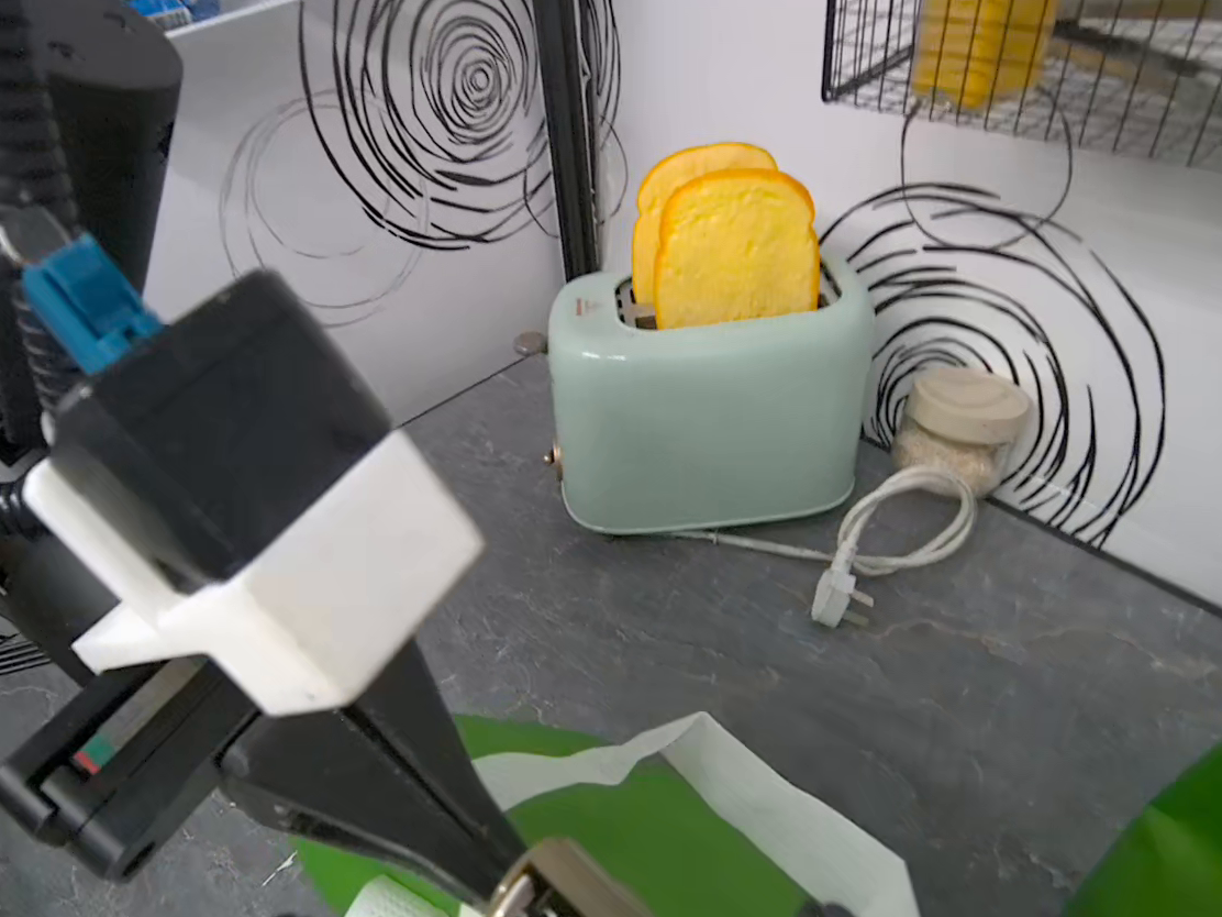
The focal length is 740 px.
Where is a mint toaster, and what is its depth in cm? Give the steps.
Position in the image: (706, 419)
Edge pixels: (554, 408), (866, 386)
Size in the image = √((866 - 554)² + (408 - 386)²) = 313 px
True size ≈ 21.7 cm
Distance = focal length · true size / size in the image = 740 · 21.7 / 313 = 51.3 cm
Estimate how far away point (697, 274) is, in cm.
49.2
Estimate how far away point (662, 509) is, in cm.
55.6
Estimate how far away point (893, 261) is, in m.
0.60
